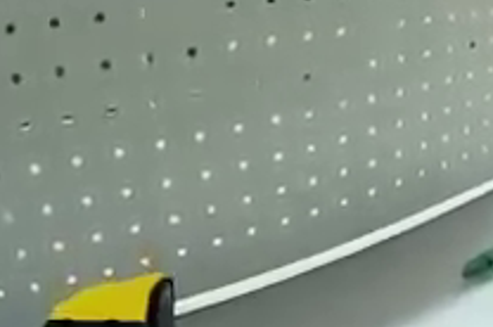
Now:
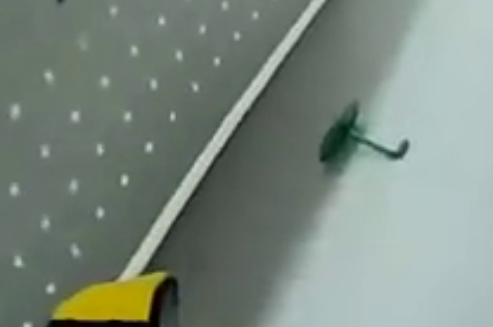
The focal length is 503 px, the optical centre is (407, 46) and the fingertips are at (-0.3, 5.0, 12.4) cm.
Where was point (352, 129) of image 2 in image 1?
out of view
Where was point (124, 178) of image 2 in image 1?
[285, 220]
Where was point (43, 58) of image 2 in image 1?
[277, 106]
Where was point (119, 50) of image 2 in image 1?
[332, 133]
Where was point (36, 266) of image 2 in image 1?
[183, 231]
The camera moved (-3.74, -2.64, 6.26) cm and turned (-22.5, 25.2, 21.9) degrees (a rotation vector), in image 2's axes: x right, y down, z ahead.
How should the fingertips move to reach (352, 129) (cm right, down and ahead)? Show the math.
Same point in image 1: out of view, so can't triangulate
Depth by eye ≈ 31.0 cm
Right of the camera = (x - centre x) × depth / focal length = (352 - 407) × 31.0 / 503 = -3.4 cm
Down from the camera = (y - centre y) × depth / focal length = (129 - 46) × 31.0 / 503 = 5.1 cm
Offset = (right, down, depth) - fingertips = (-3.4, 5.1, 31.0) - (-0.3, 5.0, 12.4) = (-3.1, 0.1, 18.6) cm
Is that point where the fingertips would close? no
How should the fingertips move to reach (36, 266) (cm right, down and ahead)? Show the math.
Same point in image 1: (183, 231)
Lens distortion: too large to triangulate
Depth by eye ≈ 17.7 cm
Right of the camera ≈ -18.1 cm
Down from the camera ≈ 10.7 cm
Offset = (right, down, depth) - fingertips = (-18.1, 10.7, 17.7) - (-0.3, 5.0, 12.4) = (-17.8, 5.7, 5.3) cm
Is that point where the fingertips would close? no
